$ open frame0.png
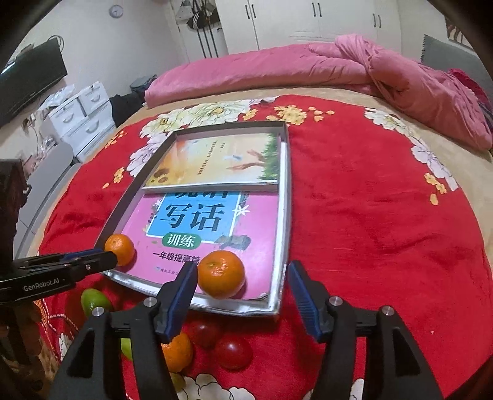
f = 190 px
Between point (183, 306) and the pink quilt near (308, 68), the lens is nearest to point (183, 306).
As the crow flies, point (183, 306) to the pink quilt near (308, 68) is 28.4 in.
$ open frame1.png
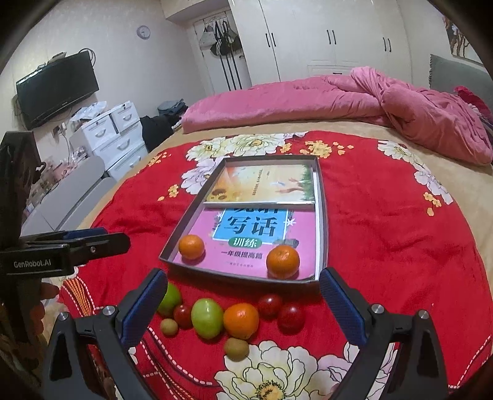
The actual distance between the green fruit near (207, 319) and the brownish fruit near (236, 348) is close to 1.9 in.
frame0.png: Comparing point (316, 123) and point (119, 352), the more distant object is point (316, 123).
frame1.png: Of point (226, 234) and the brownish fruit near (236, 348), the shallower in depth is the brownish fruit near (236, 348).
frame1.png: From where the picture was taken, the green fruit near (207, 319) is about 7.4 in away.
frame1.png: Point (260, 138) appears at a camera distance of 21.7 in.
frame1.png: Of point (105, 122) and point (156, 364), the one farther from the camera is point (105, 122).
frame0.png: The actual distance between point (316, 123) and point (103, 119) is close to 61.8 in.
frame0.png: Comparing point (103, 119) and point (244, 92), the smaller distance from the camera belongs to point (244, 92).
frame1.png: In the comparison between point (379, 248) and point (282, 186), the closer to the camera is point (379, 248).
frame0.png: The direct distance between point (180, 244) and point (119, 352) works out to 6.0 in.
